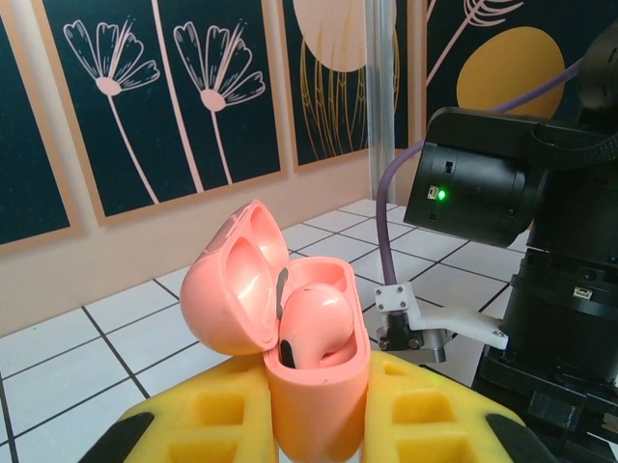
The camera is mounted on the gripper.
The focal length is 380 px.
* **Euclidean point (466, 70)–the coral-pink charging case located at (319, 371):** 761 mm.
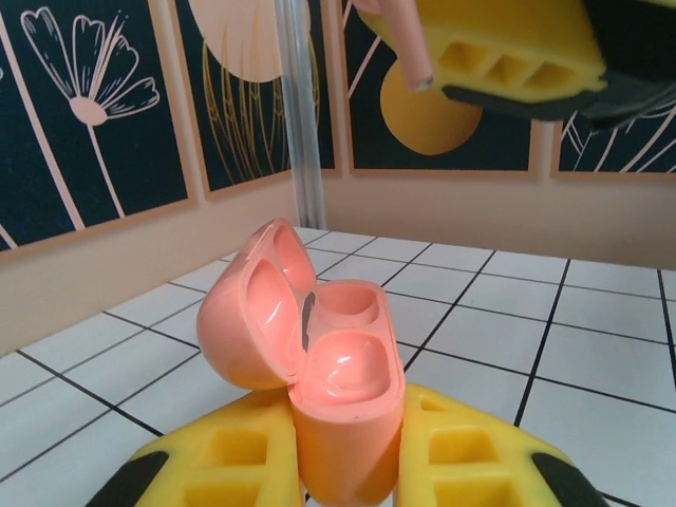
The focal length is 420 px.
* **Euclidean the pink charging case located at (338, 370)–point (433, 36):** 76 mm.
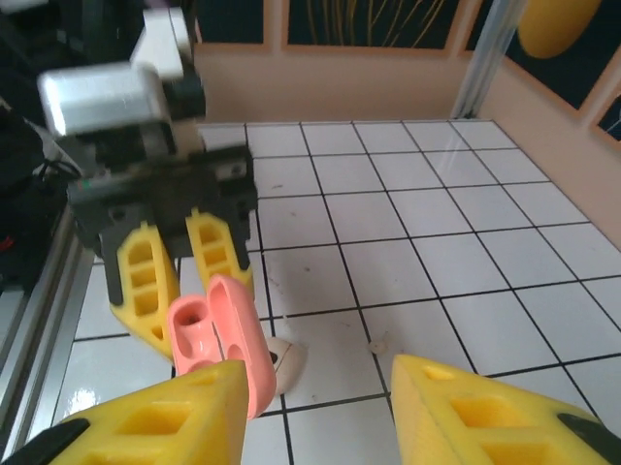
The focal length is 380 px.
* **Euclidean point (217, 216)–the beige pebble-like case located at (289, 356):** 224 mm.
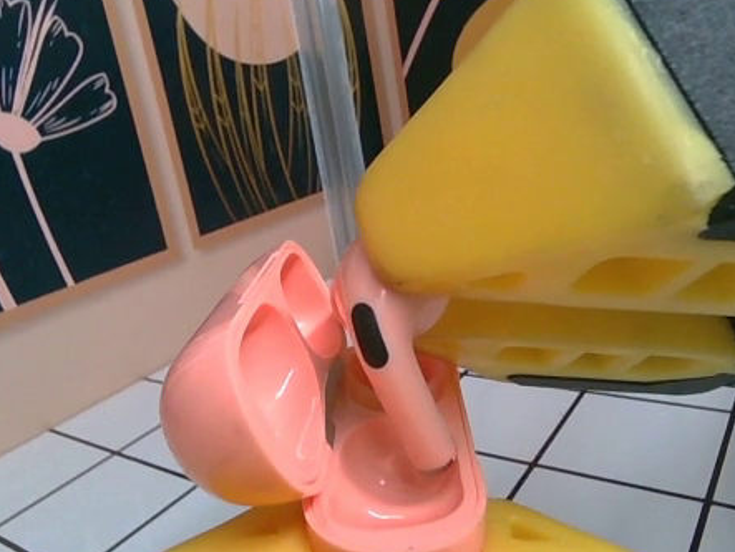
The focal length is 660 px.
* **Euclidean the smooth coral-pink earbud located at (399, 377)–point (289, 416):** 14 mm.
